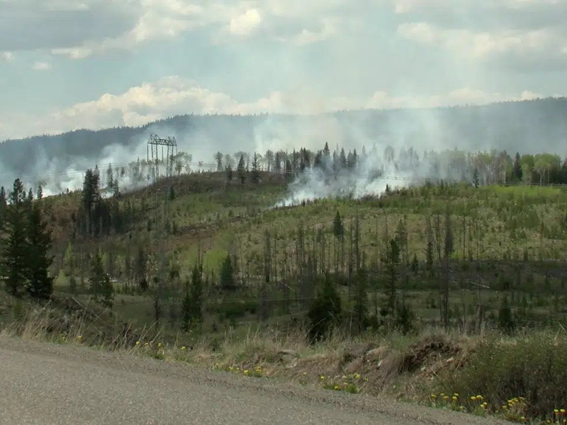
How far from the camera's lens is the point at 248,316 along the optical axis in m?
77.8

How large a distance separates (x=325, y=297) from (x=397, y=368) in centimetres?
4167

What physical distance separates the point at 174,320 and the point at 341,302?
14.8 metres

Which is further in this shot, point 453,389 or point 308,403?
point 453,389

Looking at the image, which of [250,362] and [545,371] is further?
[250,362]

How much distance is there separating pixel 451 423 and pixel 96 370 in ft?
13.9

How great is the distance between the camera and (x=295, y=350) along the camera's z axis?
1389cm

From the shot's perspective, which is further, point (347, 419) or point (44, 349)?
point (44, 349)

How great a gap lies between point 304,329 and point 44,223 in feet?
182

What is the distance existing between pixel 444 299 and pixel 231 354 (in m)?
62.8

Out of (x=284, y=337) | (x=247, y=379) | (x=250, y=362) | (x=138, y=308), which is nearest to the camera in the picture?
(x=247, y=379)

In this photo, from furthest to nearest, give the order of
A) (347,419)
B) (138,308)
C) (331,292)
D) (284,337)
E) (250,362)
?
(138,308) > (331,292) > (284,337) > (250,362) > (347,419)

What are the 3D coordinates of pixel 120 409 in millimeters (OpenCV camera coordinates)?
(-1550, 1869, 7567)

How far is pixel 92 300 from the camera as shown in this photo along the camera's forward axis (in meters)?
70.4

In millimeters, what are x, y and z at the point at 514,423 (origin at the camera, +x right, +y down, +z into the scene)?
(2395, 2189, 8225)

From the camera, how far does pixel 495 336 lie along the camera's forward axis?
12474 millimetres

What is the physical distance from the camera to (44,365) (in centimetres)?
959

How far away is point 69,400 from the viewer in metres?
7.84

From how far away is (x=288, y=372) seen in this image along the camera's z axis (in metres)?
12.0

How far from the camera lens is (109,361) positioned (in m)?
10.2

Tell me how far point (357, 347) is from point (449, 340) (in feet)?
5.25

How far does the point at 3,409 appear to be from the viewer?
7457 mm

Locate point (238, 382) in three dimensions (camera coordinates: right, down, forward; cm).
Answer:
(-52, 196, 922)
